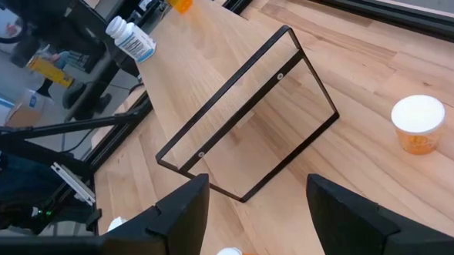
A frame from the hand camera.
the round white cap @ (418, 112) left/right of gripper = right
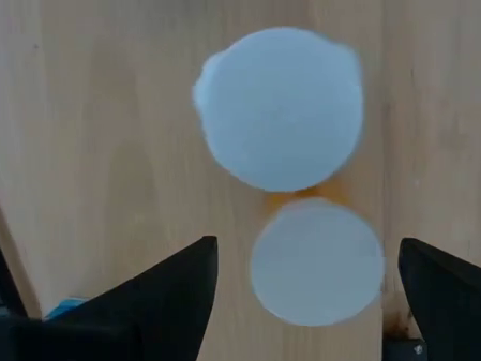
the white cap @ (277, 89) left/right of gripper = left
